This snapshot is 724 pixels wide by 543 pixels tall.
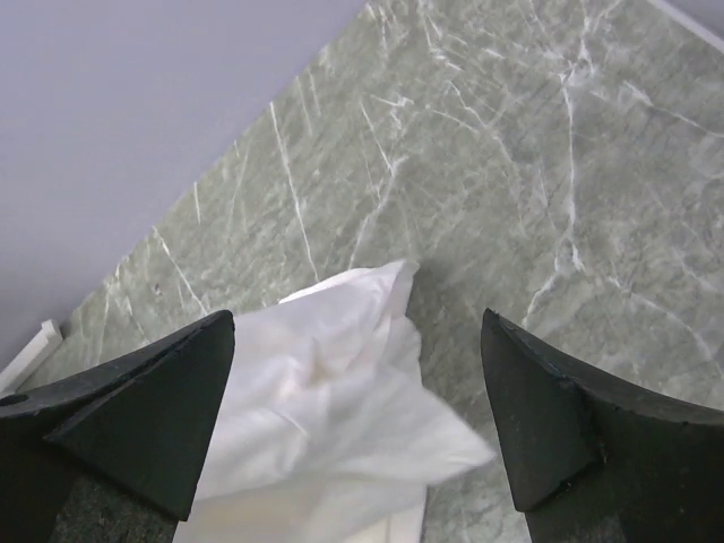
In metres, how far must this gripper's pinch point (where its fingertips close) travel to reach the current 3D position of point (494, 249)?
0.270

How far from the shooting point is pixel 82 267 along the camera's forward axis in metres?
0.622

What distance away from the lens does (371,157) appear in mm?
470

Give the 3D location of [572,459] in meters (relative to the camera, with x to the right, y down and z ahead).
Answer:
(0.037, 0.035, 0.081)

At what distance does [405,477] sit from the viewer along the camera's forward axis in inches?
14.75

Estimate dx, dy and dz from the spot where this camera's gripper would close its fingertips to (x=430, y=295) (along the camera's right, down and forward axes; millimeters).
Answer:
(60, 6, 262)

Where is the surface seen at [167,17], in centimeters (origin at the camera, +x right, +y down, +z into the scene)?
(-19.6, -24.3, 42.5)

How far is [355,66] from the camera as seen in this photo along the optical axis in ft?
1.647

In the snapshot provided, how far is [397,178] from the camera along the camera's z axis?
451 millimetres

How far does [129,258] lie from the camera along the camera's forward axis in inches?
24.91

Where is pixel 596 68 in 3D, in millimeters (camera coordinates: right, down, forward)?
(194, -173, 378)

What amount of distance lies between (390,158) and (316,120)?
117 mm

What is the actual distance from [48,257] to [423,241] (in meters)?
0.501

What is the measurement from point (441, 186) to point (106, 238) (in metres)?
0.464

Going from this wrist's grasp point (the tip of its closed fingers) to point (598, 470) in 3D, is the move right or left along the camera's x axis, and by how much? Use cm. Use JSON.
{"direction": "right", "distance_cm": 4.3}

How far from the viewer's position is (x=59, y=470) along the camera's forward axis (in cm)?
6.8

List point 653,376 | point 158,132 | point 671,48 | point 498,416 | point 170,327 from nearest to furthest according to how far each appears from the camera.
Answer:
point 498,416 < point 653,376 < point 671,48 < point 158,132 < point 170,327

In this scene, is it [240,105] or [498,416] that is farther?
[240,105]

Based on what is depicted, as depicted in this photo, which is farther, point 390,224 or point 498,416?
point 390,224

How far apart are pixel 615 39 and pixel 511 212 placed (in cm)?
17.0

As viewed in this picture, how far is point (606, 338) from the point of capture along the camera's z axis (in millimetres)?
338

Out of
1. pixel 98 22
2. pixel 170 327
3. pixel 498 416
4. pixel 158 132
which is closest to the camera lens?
pixel 498 416

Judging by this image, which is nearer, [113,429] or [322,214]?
[113,429]

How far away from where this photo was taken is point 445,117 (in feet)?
1.436

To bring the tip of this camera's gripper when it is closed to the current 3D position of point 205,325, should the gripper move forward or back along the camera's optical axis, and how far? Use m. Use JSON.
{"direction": "back", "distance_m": 0.018}

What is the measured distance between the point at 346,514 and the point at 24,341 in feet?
1.991

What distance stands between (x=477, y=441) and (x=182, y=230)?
1.472ft
